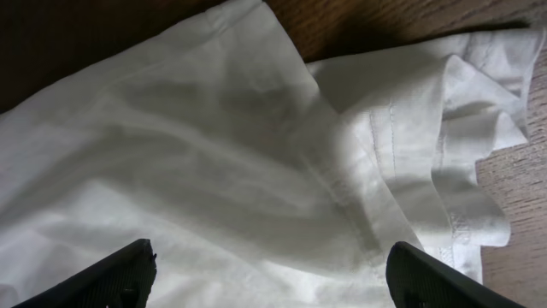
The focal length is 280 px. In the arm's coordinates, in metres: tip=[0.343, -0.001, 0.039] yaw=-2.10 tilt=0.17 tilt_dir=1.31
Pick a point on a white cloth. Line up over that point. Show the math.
White cloth: at (249, 157)
Going straight down, the gripper lands at: (287, 179)
Offset right in the image ≈ -0.018 m
Offset up in the image ≈ 0.011 m
Image right, in the arm's axes = (cos(yaw), sin(yaw)) = (cos(-2.10), sin(-2.10)) = (-0.505, -0.863)
Image up, in the arm's axes = (-sin(yaw), cos(yaw)) = (0.863, -0.505)
Move = offset right × image right + offset up × image up = -0.018 × (-0.505, -0.863) + 0.011 × (0.863, -0.505) = (0.019, 0.010) m
Goal = tip + move = (0.343, -0.001) + (0.019, 0.010) = (0.362, 0.009) m
Length of the move = √(0.019² + 0.010²) = 0.021 m
Lined up already (within 0.02 m)? 0.021 ≥ 0.02, so no
